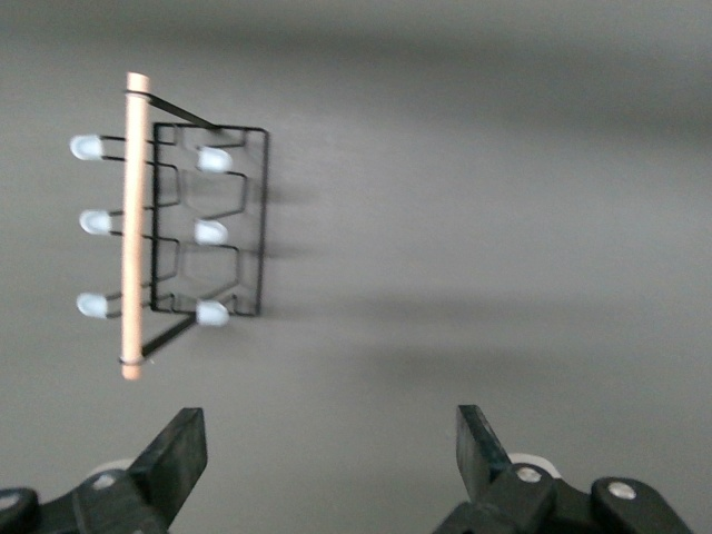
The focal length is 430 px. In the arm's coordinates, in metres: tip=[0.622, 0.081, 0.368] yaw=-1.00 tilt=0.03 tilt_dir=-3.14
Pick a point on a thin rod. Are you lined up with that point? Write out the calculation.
Thin rod: at (135, 223)
Going straight down, the gripper lands at: (356, 288)
Error right in the picture ≈ -0.177 m
Error up in the picture ≈ 0.084 m
Picture right, in the arm's axes = (cos(yaw), sin(yaw)) = (cos(-1.00), sin(-1.00)) = (0.540, -0.841)
Picture up, in the arm's axes = (-sin(yaw), cos(yaw)) = (0.841, 0.540)
Move = error right × picture right + error up × picture up = -0.177 × (0.540, -0.841) + 0.084 × (0.841, 0.540) = (-0.025, 0.194) m
New position = tip + move = (0.622, 0.081) + (-0.025, 0.194) = (0.597, 0.275) m
Length of the move = √((-0.025)² + 0.194²) = 0.196 m
Lined up (within 0.02 m)? 0.196 ≥ 0.02, so no
